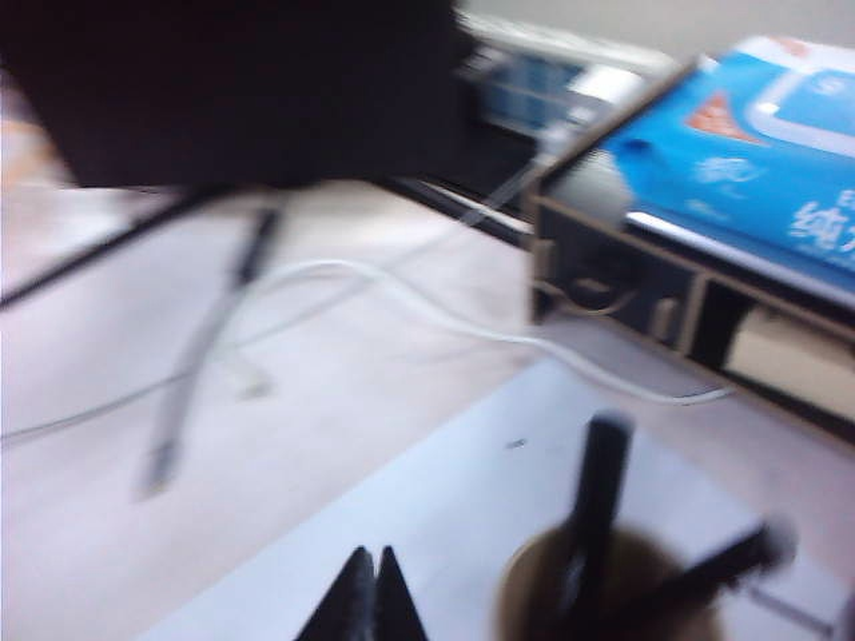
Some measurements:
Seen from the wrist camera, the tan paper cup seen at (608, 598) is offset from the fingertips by 74 mm right.
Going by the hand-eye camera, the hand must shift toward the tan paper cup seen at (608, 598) down.
